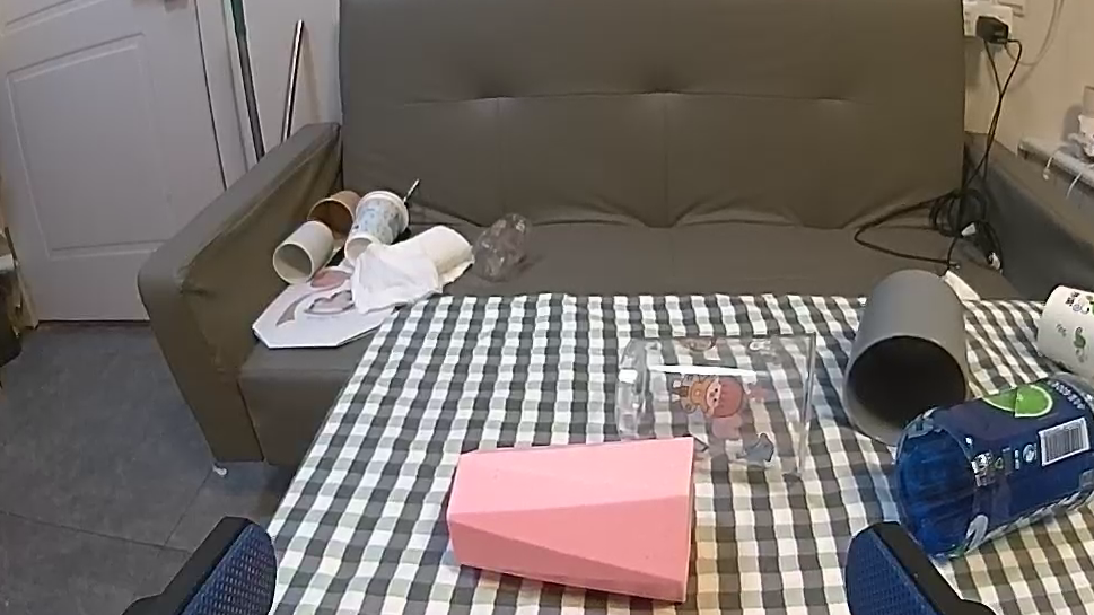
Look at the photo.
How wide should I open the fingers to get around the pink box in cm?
~5.6 cm
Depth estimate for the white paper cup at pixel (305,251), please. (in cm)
~104.0 cm
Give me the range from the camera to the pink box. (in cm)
~25.6 cm
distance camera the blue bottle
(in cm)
~24.9 cm
